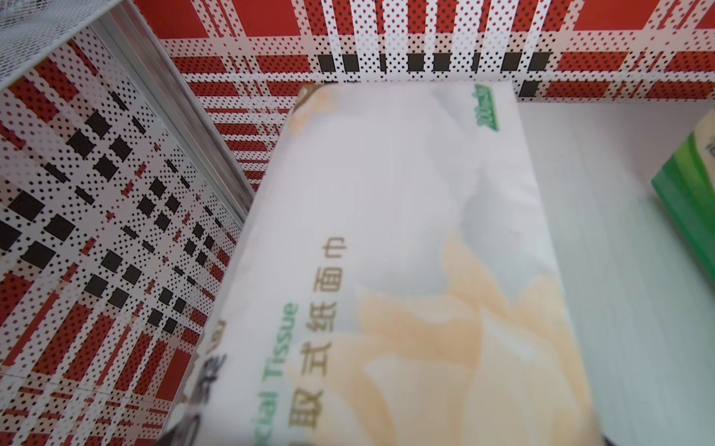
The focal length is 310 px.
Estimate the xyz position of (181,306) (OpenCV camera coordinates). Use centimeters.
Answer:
(-27.9, 12.6, 51.5)

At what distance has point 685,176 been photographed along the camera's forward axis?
119 millimetres

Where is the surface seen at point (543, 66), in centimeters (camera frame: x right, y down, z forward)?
(21.9, -17.2, 35.0)

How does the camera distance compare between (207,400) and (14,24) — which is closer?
(207,400)

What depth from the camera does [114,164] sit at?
0.399 m

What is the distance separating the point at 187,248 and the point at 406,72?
41.9 centimetres

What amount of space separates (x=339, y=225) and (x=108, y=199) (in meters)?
0.419

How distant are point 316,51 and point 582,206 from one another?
34.5 cm

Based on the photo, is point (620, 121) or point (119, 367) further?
point (119, 367)

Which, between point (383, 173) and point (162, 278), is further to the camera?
point (162, 278)

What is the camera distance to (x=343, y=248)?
0.086 m

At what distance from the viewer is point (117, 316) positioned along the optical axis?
0.410m

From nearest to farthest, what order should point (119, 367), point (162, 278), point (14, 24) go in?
point (14, 24), point (119, 367), point (162, 278)

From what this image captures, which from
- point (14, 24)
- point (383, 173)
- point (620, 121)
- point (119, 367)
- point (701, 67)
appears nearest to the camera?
point (383, 173)

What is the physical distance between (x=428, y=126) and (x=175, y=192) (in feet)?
1.581

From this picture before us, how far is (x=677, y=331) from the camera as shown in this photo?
107 mm

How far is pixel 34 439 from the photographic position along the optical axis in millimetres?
331

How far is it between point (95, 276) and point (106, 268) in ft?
0.046

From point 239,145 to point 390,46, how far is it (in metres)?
0.304

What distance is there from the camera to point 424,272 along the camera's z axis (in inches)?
3.05

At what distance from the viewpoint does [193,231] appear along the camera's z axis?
1.738ft

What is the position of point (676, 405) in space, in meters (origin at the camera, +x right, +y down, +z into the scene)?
(0.110, 0.059, 0.095)

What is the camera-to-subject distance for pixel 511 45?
34.0 cm
